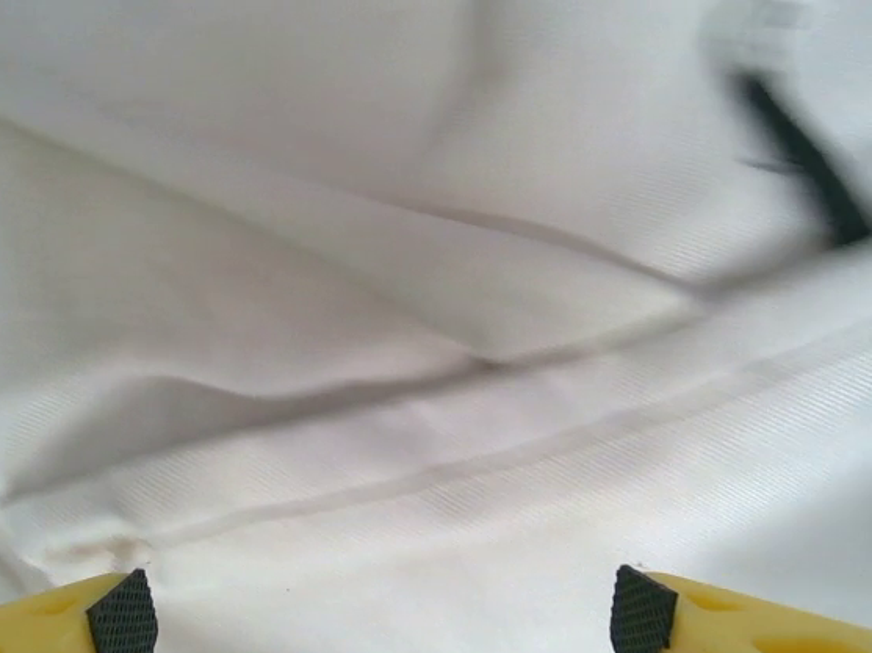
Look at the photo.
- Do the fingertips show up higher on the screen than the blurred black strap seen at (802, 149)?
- No.
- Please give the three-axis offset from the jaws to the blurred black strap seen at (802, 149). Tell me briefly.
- It needs 10.4 cm to the right, 5.7 cm up and 9.1 cm forward.
